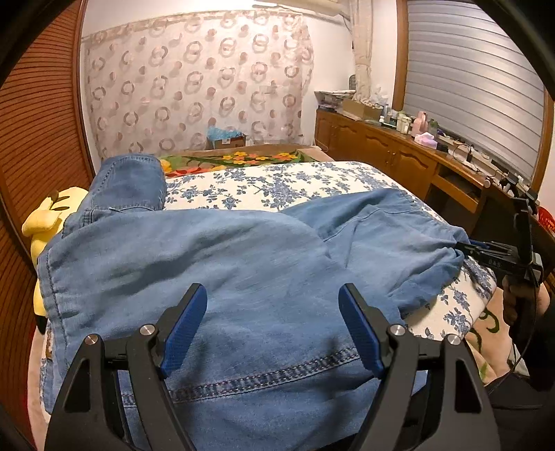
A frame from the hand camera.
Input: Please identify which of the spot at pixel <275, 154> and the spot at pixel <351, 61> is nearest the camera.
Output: The spot at pixel <275, 154>.
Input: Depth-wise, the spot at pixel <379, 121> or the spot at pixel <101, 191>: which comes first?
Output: The spot at pixel <101, 191>.
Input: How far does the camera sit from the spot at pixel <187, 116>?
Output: 1.63 metres.
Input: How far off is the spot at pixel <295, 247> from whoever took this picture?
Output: 0.20 metres.
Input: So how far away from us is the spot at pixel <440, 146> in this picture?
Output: 1.08 metres.
